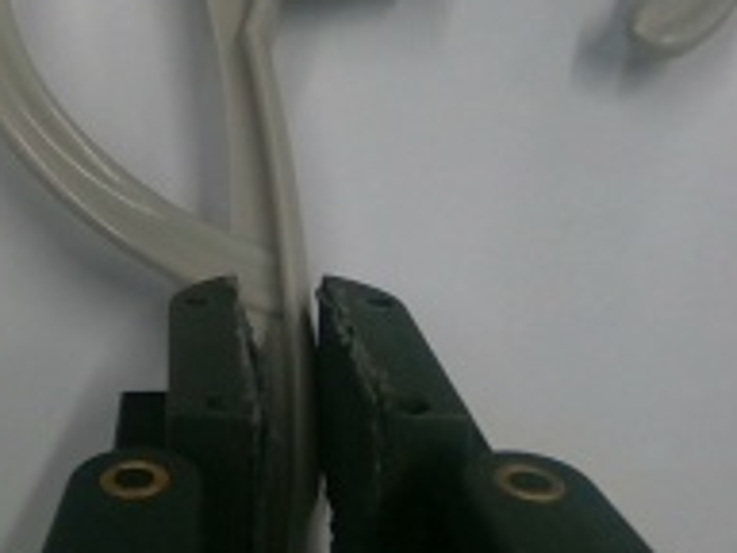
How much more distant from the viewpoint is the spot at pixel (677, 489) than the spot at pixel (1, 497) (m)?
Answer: About 0.044 m.
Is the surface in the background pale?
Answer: Yes, the background surface is a pale whitish grey.
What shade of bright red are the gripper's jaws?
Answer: The gripper's jaws are not red; they are a very dark, blackish colour.
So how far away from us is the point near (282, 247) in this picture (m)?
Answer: About 0.102 m.
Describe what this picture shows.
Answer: A dark two-jawed gripper with worn inner edges reaches over a pale surface, with smooth grey-beige curved pieces between and beyond its jaws.
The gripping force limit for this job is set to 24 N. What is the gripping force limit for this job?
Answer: The gripping force limit is 24 N.
